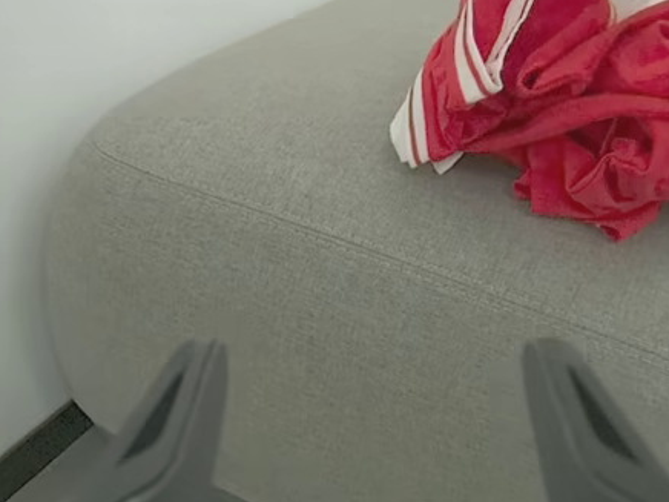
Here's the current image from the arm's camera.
Distance of the clothing at pixel x=622, y=106 from the lens? A rough figure will do. Tell me briefly.
Answer:
Close to 0.34 m.
If I'm looking through this camera, how far away is the point at x=296, y=22? A rough figure will do. Tell me briefly.
Answer:
The camera is 0.65 m from the point at x=296, y=22.
camera to the point at x=270, y=163 longer than camera to the point at x=477, y=336?
Answer:
yes
Let me check the distance from the clothing at pixel x=622, y=106 to the point at x=479, y=181. A rough figure will do. Tell me briefly.
Answer:
The distance is about 0.10 m.
please estimate depth for the point at x=237, y=251
A rough figure will do. Tell me briefly.
Answer:
Maybe 0.44 m.
